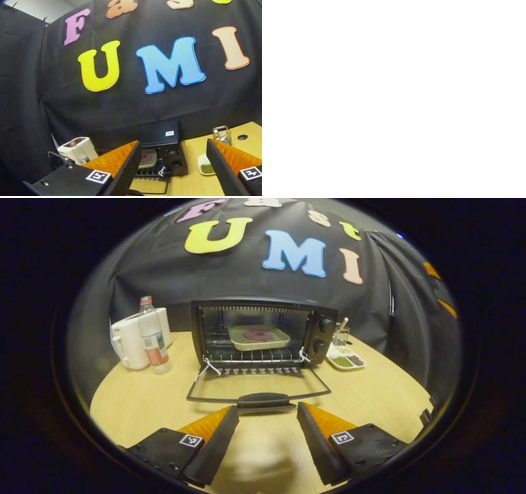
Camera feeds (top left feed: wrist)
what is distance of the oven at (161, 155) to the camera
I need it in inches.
15.6 inches
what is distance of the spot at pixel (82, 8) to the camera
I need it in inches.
32.0 inches
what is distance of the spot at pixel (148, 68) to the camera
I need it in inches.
26.8 inches
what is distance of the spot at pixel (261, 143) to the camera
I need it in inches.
12.6 inches
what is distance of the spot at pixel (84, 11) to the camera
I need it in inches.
31.8 inches
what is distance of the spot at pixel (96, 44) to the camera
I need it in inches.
30.8 inches
